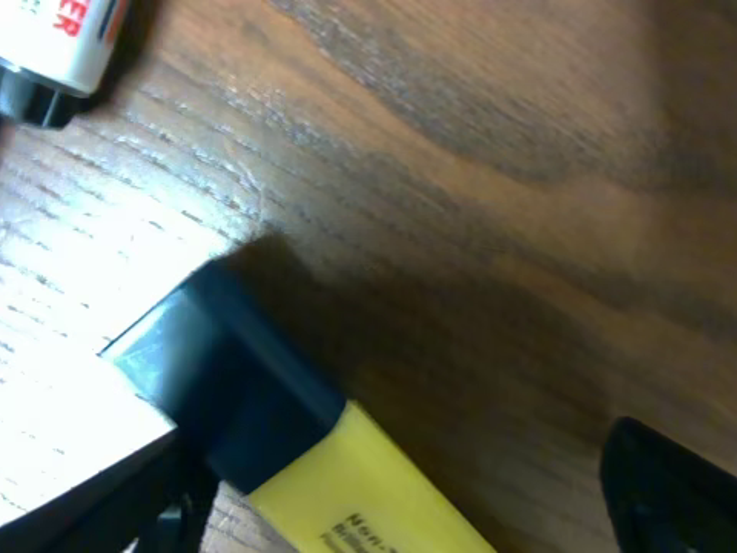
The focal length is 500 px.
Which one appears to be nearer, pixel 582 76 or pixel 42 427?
pixel 582 76

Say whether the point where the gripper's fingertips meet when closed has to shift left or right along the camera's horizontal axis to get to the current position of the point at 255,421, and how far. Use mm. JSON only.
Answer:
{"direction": "left", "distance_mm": 24}

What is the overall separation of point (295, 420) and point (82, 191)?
0.055 m

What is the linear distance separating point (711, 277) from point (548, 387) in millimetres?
36

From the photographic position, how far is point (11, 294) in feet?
0.313

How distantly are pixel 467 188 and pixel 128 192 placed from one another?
5.9cm

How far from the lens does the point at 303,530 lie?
3.36 inches

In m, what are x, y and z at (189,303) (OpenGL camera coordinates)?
(-0.027, -0.004, -0.077)

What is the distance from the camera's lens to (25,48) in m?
0.069

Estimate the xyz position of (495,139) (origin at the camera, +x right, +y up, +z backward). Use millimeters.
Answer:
(22, 24, -84)

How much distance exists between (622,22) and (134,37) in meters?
0.081

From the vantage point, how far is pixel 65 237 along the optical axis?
9.2cm

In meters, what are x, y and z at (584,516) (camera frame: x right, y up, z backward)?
(0.045, -0.050, -0.100)

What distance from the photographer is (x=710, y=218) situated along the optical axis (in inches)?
3.35

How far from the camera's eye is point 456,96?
83 millimetres

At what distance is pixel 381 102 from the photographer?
0.084 meters

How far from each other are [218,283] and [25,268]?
0.042m

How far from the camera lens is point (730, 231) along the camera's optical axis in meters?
0.085

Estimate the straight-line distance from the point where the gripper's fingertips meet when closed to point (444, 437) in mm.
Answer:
9

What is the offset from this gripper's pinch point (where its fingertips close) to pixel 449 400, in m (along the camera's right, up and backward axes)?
(0.009, 0.011, -0.001)

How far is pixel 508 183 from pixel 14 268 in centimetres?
9.0

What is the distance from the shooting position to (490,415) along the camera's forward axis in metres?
0.096

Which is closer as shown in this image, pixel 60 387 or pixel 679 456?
pixel 679 456

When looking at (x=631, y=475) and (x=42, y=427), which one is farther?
(x=42, y=427)

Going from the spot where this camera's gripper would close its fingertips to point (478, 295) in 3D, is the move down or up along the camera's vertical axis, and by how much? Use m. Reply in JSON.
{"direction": "up", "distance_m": 0.031}
